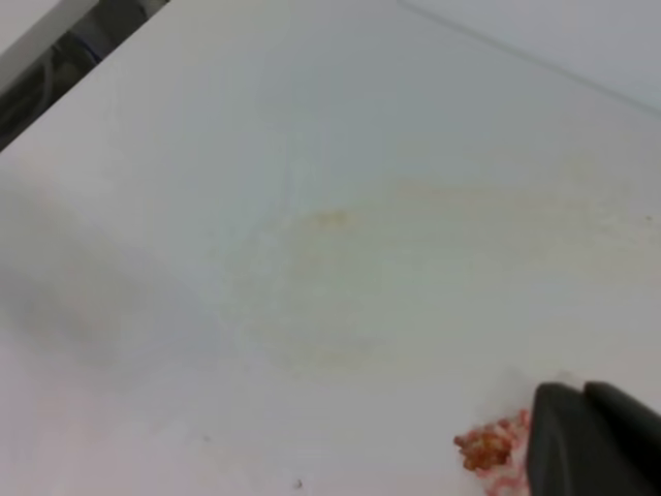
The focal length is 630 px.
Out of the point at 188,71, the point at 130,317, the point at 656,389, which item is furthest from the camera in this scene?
the point at 188,71

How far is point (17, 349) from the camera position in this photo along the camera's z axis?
0.535 meters

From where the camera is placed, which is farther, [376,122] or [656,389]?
[376,122]

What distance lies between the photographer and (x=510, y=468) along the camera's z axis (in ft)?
1.372

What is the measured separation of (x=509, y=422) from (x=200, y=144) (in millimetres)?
368

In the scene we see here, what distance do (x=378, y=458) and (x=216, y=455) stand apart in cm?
11.9

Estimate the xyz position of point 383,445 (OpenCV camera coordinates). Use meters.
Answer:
(0.046, 0.127, 0.446)

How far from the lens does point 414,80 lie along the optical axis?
60.1 cm

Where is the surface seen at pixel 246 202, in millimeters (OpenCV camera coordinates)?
(-65, -58, 562)

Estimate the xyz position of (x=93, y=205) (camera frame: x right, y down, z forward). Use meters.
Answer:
(-0.210, -0.057, 0.589)

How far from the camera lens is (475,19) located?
1.976 feet

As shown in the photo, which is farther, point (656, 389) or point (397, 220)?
point (397, 220)

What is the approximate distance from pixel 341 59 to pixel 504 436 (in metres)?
0.383

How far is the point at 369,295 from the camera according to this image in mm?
503

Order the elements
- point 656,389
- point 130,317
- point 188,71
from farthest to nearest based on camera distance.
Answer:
point 188,71 > point 130,317 > point 656,389

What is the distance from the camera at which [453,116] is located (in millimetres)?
574

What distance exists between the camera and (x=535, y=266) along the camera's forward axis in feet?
1.614

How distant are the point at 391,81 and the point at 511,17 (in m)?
0.119

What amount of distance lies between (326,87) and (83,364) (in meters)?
0.335

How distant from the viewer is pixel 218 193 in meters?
0.571

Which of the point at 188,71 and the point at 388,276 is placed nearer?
the point at 388,276

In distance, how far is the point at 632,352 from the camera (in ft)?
1.465

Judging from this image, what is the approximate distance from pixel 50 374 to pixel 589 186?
1.532ft
